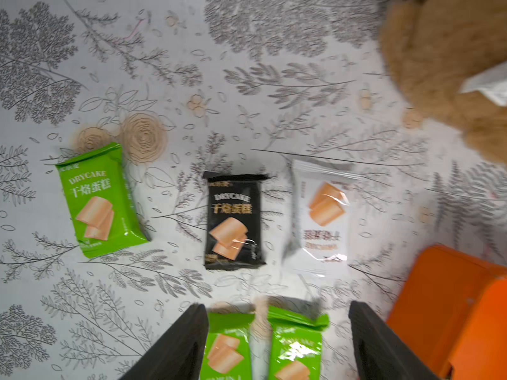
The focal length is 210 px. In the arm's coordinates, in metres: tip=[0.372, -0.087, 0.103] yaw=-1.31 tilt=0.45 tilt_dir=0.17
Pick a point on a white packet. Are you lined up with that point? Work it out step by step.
White packet: pixel (324, 206)
Where the gripper would land: (269, 249)
Error right in the image ≈ 0.044 m
Error up in the image ≈ 0.037 m
Image right, in the arm's axes = (cos(yaw), sin(yaw)) = (cos(-1.31), sin(-1.31)) = (0.258, -0.966)
Image up, in the arm's axes = (-sin(yaw), cos(yaw)) = (0.966, 0.258)
Move = error right × image right + error up × image up = 0.044 × (0.258, -0.966) + 0.037 × (0.966, 0.258) = (0.047, -0.033) m
Target = tip + move = (0.372, -0.087) + (0.047, -0.033) = (0.419, -0.120) m
Distance to move = √(0.047² + (-0.033)²) = 0.057 m
Lined up (within 0.02 m)? 0.057 ≥ 0.02, so no
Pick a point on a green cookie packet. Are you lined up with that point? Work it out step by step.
Green cookie packet: pixel (227, 363)
Where the gripper would land: (269, 249)
Error right in the image ≈ -0.038 m
Error up in the image ≈ -0.086 m
Image right, in the arm's axes = (cos(yaw), sin(yaw)) = (cos(-1.31), sin(-1.31)) = (0.258, -0.966)
Image up, in the arm's axes = (-sin(yaw), cos(yaw)) = (0.966, 0.258)
Move = error right × image right + error up × image up = -0.038 × (0.258, -0.966) + (-0.086) × (0.966, 0.258) = (-0.093, 0.015) m
Target = tip + move = (0.372, -0.087) + (-0.093, 0.015) = (0.279, -0.072) m
Distance to move = √((-0.093)² + 0.015²) = 0.094 m
Lined up (within 0.02 m)? 0.094 ≥ 0.02, so no
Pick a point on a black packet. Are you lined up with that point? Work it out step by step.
Black packet: pixel (231, 254)
Where the gripper would land: (269, 249)
Error right in the image ≈ -0.032 m
Error up in the image ≈ 0.001 m
Image right, in the arm's axes = (cos(yaw), sin(yaw)) = (cos(-1.31), sin(-1.31)) = (0.258, -0.966)
Image up, in the arm's axes = (-sin(yaw), cos(yaw)) = (0.966, 0.258)
Move = error right × image right + error up × image up = -0.032 × (0.258, -0.966) + 0.001 × (0.966, 0.258) = (-0.007, 0.031) m
Target = tip + move = (0.372, -0.087) + (-0.007, 0.031) = (0.365, -0.056) m
Distance to move = √((-0.007)² + 0.031²) = 0.032 m
Lined up (within 0.02 m)? 0.032 ≥ 0.02, so no
